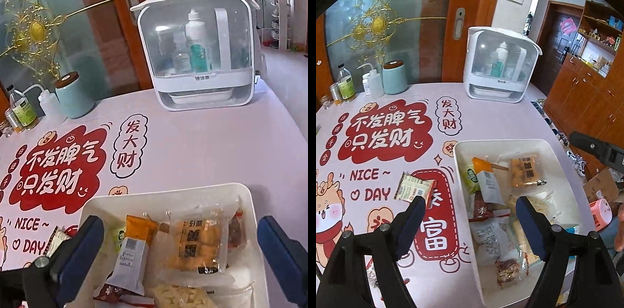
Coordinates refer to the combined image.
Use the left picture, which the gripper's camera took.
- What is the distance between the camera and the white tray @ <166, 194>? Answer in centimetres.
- roughly 28.7 centimetres
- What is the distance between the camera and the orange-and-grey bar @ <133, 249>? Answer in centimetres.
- roughly 28.1 centimetres
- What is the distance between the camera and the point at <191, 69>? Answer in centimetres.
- roughly 47.0 centimetres
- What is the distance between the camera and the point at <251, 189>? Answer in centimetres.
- roughly 34.1 centimetres
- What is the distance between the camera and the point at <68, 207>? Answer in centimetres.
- roughly 42.6 centimetres
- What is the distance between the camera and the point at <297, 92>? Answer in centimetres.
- roughly 158.1 centimetres
